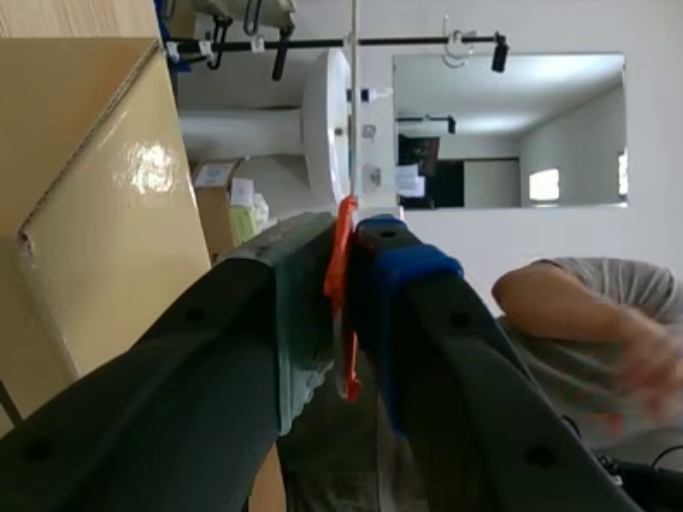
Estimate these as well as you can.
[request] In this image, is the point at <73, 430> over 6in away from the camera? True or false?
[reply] false
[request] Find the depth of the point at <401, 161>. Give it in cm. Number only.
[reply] 280.3
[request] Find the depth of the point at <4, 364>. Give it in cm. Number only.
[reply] 15.9
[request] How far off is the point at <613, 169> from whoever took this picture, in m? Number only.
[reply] 2.529
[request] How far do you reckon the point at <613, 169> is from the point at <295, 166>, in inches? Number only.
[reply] 48.2
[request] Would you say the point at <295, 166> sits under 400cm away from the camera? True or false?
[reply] true
